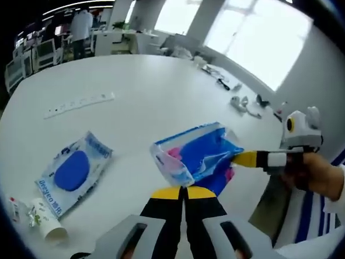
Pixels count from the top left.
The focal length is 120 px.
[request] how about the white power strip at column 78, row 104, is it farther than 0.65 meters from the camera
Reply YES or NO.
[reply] NO
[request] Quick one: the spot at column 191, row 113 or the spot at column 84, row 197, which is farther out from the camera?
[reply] The spot at column 191, row 113 is further.
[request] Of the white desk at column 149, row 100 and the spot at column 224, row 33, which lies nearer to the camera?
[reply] That would be the white desk at column 149, row 100.
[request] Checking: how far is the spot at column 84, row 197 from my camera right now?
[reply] Depth: 0.180 meters.
